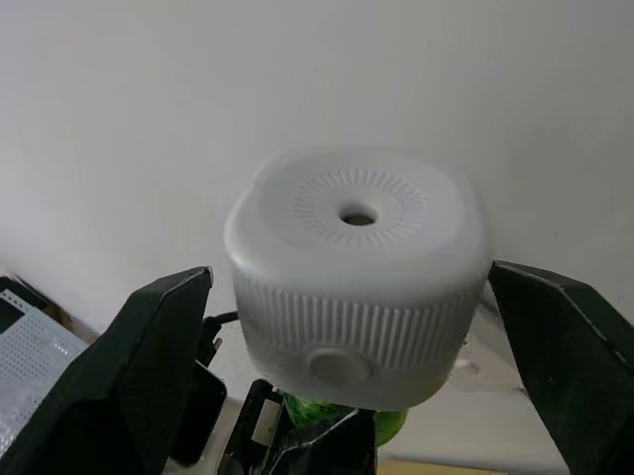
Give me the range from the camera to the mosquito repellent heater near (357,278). 0.074 m.
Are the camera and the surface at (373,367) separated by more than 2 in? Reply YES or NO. YES.
